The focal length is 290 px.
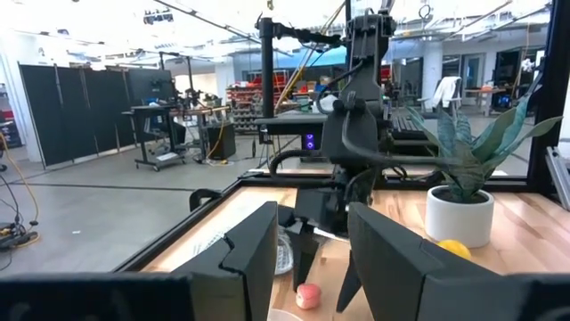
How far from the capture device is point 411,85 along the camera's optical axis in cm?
439.9

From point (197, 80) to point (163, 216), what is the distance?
3.25 m

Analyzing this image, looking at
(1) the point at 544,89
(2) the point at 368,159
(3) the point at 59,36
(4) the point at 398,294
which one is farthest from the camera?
(3) the point at 59,36

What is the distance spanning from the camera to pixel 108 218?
242.4 cm

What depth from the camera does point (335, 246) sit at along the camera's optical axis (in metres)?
0.49

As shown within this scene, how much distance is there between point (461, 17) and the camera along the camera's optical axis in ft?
14.04

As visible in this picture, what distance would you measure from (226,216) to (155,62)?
5112 mm

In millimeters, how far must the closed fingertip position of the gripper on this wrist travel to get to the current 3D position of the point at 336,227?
197

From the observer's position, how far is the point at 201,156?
3907mm

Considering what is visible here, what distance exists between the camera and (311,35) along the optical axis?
117.1cm

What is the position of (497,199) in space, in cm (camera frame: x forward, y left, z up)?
(61.5, -45.2, -7.8)

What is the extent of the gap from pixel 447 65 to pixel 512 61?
88.0 cm

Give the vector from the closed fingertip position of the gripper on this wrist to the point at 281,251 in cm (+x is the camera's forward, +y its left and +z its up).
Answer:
(32.7, 1.9, -11.4)

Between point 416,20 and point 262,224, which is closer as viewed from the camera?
point 262,224

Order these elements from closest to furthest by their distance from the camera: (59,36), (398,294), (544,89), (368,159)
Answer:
(398,294)
(368,159)
(544,89)
(59,36)

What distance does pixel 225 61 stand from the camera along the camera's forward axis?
4996 millimetres

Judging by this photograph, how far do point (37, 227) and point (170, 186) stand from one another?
3.671ft

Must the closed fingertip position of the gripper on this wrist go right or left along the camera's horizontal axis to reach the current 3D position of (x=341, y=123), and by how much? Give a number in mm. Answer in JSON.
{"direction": "right", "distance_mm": 44}

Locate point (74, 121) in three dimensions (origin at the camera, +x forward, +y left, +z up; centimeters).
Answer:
(393.6, 294.0, 57.1)

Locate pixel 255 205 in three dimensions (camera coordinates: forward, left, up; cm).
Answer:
(67.1, 7.5, -9.8)

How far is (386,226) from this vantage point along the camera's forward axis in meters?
0.08

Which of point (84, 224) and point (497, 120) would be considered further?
point (84, 224)

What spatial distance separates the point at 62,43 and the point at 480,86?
6460mm

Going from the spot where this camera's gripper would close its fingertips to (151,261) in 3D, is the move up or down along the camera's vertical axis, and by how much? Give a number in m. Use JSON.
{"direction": "down", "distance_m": 0.143}

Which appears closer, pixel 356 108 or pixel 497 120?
pixel 356 108

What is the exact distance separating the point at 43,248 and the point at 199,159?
6.822ft

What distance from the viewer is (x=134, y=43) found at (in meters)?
4.61
